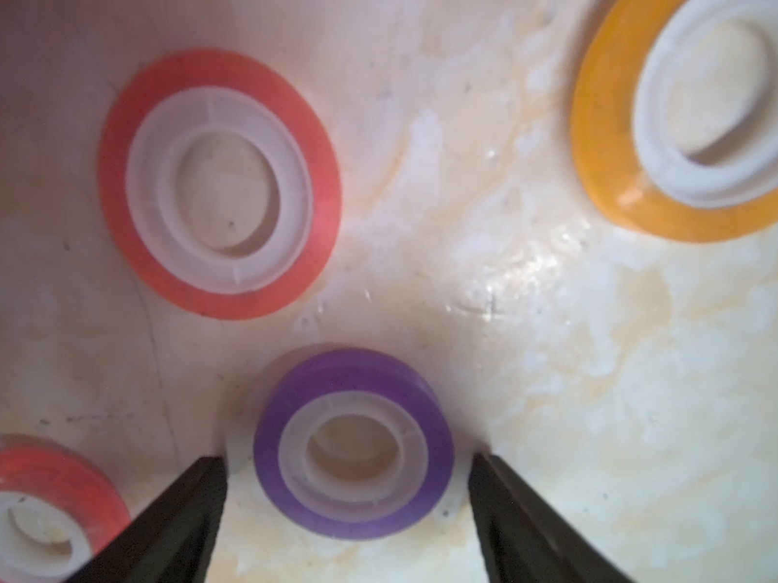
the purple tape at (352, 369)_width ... 5cm
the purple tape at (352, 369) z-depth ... 8cm
